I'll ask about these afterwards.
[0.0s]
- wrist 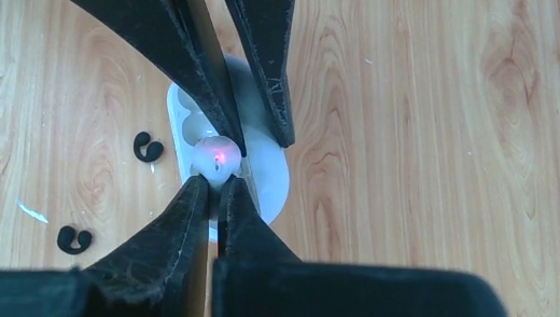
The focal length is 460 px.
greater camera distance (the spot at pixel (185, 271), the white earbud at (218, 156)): white earbud at (218, 156)
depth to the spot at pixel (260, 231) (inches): 3.9
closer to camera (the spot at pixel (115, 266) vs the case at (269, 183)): spot at pixel (115, 266)
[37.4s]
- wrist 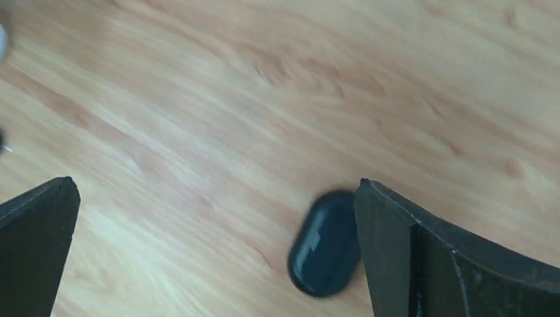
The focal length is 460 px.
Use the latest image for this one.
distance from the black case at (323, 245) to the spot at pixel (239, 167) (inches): 3.0
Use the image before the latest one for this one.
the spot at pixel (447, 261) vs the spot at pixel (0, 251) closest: spot at pixel (0, 251)
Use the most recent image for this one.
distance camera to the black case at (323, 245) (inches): 10.7
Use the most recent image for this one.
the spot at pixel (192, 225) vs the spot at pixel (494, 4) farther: spot at pixel (192, 225)
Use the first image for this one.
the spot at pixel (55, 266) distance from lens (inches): 14.4
